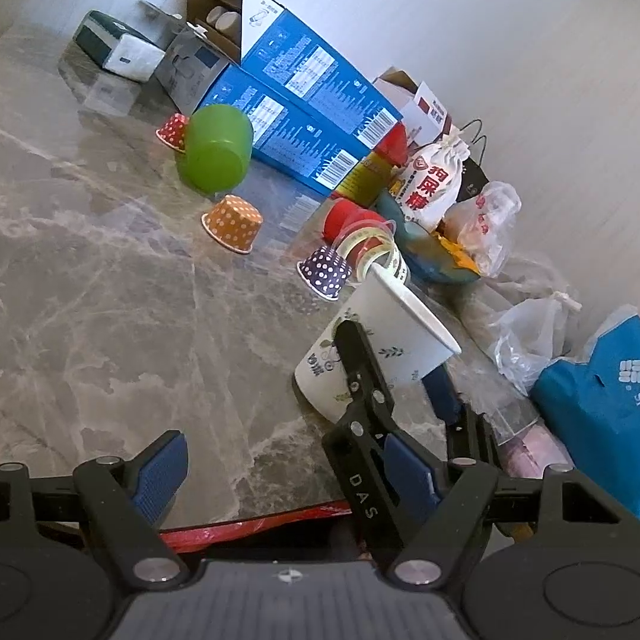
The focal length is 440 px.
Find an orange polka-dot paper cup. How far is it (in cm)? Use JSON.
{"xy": [234, 223], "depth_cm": 33.0}
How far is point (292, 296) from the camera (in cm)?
35.2
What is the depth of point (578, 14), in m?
0.844
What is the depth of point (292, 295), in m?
0.355
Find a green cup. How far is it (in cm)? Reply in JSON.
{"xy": [218, 137], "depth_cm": 36.3}
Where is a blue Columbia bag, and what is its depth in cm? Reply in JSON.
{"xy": [617, 410], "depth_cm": 58.8}
